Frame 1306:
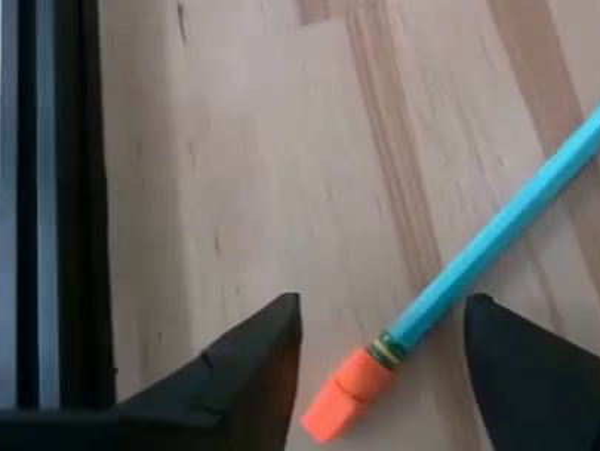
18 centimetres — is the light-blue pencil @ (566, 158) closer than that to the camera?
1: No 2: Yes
2
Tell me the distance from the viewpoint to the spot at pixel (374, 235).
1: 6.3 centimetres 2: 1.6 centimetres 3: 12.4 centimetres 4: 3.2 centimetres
3
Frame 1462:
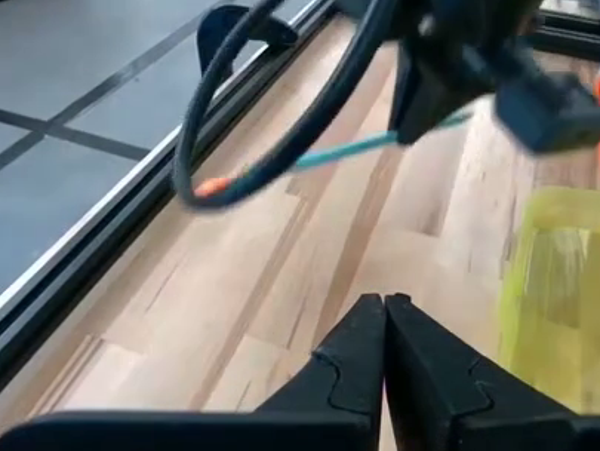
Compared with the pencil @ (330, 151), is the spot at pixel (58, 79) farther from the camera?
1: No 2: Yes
2
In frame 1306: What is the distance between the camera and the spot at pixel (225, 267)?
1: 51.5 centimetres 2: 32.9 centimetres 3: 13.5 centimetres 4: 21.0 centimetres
3
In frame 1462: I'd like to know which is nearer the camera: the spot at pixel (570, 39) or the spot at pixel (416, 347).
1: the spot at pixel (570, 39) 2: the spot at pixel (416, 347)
2
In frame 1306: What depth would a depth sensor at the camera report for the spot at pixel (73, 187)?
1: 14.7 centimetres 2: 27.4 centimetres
1
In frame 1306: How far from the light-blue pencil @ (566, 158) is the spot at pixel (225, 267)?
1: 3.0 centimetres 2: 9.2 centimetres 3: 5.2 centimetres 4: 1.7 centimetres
2
